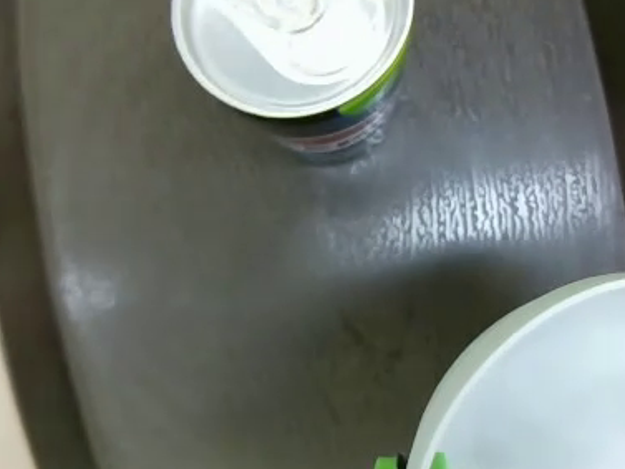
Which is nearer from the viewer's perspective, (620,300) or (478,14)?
(620,300)

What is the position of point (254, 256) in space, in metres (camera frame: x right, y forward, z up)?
(-0.024, 0.244, -0.009)

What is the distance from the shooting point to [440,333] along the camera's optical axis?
239 mm

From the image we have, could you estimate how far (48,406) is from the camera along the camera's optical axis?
0.819 ft

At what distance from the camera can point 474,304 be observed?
0.237m

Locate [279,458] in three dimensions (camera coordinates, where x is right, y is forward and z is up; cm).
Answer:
(-1.6, 24.8, -9.6)

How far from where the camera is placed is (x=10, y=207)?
9.83 inches

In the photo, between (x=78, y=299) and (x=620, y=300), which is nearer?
(x=620, y=300)

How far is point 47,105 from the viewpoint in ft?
0.822

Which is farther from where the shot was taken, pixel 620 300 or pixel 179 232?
pixel 179 232

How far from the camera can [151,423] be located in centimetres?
25.2

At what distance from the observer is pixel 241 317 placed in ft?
0.807

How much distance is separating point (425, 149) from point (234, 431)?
143mm

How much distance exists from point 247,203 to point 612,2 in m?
0.173

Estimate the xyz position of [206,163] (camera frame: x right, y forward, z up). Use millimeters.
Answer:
(-44, 245, 29)

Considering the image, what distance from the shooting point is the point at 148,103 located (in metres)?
0.246

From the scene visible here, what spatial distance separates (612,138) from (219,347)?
0.187 metres

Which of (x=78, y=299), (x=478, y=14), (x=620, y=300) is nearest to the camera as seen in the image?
(x=620, y=300)

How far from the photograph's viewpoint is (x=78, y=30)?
24.8 centimetres

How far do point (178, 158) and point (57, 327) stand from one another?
3.72 inches

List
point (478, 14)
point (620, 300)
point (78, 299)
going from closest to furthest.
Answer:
point (620, 300), point (478, 14), point (78, 299)

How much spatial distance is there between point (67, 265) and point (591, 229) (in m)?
0.226
